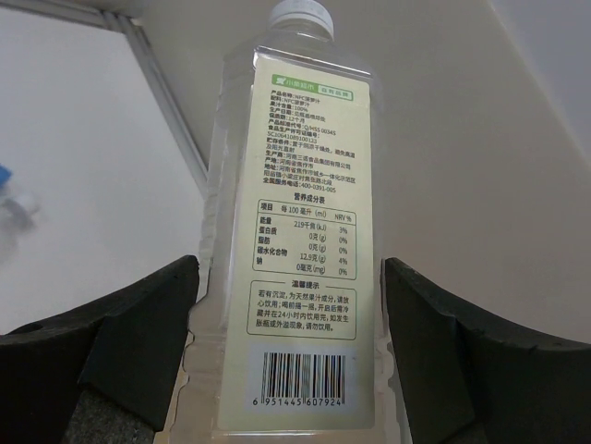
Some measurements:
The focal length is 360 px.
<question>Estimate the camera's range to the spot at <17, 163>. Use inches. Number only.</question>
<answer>19.7</answer>
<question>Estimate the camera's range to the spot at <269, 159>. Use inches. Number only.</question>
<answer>5.6</answer>
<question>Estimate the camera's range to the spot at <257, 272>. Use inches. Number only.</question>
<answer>5.0</answer>
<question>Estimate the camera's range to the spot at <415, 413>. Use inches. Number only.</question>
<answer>4.1</answer>
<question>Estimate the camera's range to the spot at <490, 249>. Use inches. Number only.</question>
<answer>18.9</answer>
